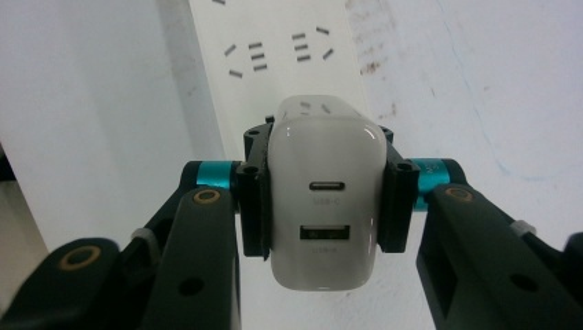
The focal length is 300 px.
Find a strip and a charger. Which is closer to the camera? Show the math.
Strip: pixel (275, 54), depth ≈ 16.9 cm
Charger: pixel (325, 198), depth ≈ 8.7 cm
Compare the depths: 8.7 < 16.9
Answer: charger
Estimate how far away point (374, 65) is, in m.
0.203
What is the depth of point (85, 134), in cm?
19.1
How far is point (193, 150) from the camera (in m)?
0.196
